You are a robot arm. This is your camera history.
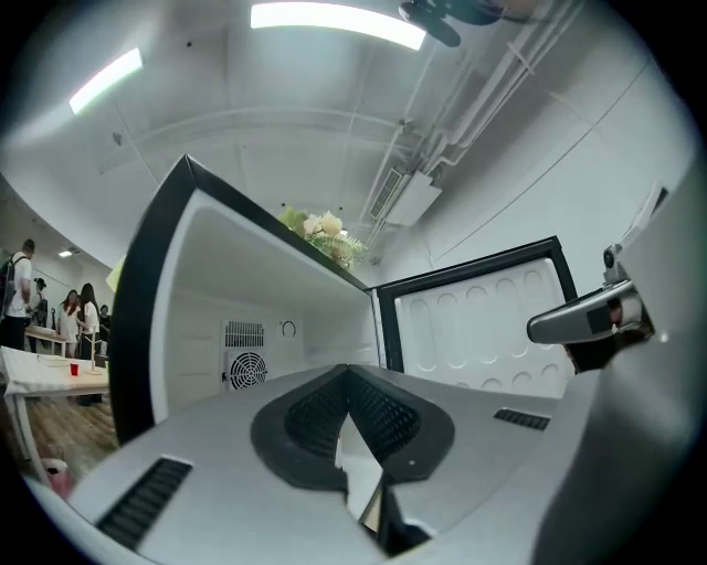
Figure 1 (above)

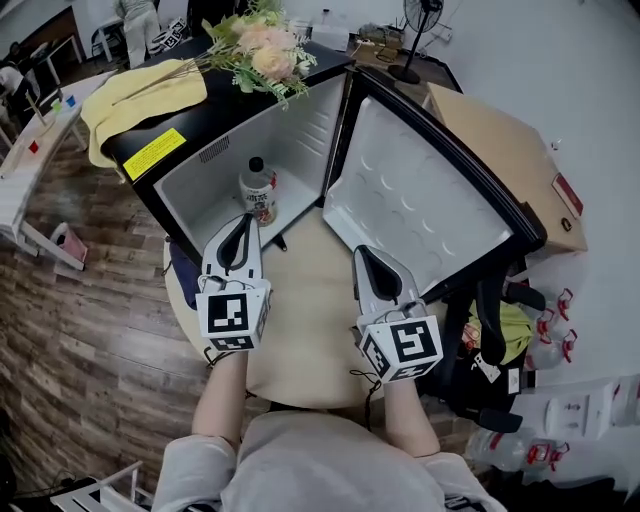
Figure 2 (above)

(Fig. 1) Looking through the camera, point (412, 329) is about 33.3 centimeters away.
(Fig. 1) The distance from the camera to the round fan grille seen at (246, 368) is 26.4 centimeters.
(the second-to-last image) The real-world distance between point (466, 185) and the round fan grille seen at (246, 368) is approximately 278.2 centimeters.
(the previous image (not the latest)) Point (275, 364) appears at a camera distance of 33.1 centimeters.
